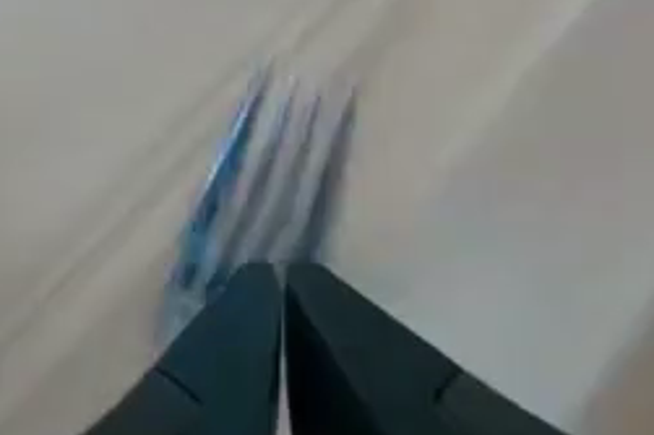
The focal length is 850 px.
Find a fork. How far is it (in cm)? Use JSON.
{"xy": [261, 217], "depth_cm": 15.1}
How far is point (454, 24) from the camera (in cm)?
17.2
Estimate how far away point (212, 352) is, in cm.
7.8
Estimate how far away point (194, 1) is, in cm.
16.9
